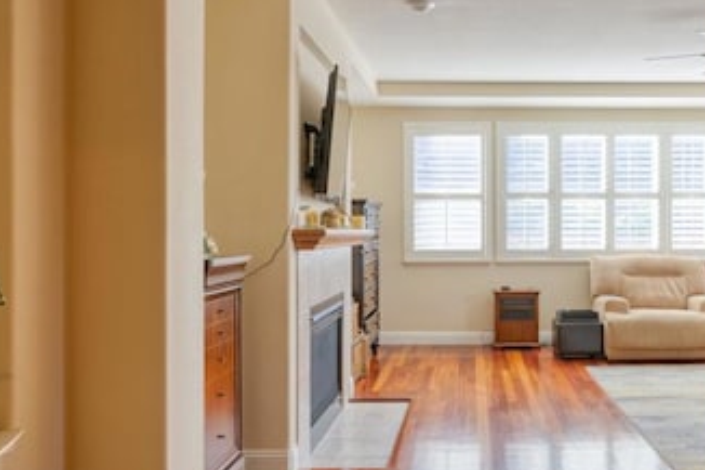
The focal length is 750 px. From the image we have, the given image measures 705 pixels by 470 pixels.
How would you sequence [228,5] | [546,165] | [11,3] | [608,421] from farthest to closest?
[546,165] > [608,421] > [228,5] > [11,3]

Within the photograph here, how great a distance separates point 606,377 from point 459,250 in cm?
259

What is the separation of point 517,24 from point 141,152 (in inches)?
147

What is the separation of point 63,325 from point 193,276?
1.28ft

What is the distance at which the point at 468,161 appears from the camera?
826 cm

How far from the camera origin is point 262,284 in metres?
3.91

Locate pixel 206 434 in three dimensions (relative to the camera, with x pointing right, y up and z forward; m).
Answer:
(-0.57, -0.81, 3.20)

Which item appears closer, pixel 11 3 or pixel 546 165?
pixel 11 3

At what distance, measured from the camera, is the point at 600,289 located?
25.2ft

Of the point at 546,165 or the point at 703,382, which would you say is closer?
the point at 703,382

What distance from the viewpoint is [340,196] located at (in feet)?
19.1

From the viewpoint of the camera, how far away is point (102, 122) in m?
2.26

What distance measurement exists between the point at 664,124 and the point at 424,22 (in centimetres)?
395

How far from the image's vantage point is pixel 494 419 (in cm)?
493

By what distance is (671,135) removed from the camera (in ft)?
26.1

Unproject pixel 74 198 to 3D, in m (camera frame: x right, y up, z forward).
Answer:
(-0.76, 0.10, 2.27)

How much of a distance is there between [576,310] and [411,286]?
1.89 meters

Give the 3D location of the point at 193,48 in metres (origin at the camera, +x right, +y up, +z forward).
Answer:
(-0.48, 0.58, 2.45)

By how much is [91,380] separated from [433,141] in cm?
643

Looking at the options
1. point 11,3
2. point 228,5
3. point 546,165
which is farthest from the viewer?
point 546,165

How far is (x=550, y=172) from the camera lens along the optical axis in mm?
8133

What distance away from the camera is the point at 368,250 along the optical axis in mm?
7353

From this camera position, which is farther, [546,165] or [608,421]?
[546,165]
